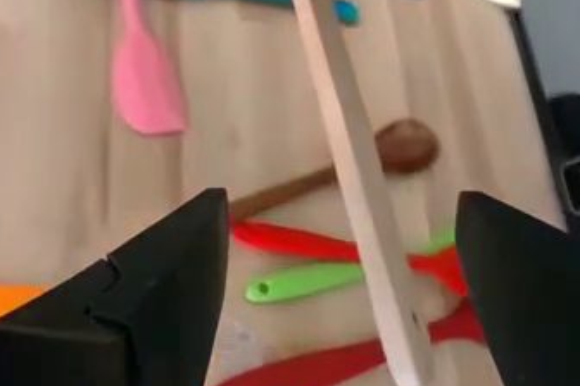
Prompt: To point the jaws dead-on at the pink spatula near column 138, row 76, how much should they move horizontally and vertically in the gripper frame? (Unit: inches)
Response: 4.2 in to the left, then 1.5 in down

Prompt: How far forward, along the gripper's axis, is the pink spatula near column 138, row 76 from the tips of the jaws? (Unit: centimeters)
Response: 23.2 cm

